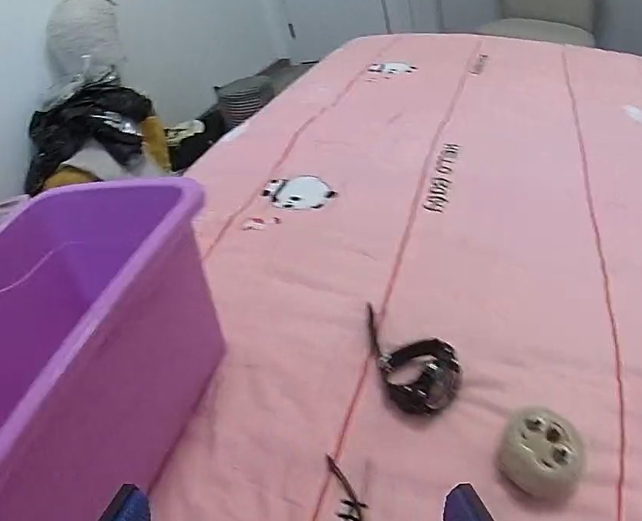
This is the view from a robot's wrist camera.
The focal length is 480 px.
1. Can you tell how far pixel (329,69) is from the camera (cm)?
119.7 cm, roughly.
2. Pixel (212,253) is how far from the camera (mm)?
It's 620 mm away.
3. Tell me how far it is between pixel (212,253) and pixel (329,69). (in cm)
The distance is about 78.4 cm.
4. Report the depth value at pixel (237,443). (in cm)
That's 39.7 cm.
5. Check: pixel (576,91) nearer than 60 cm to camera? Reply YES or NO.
NO
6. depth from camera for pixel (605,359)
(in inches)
About 15.8 in.
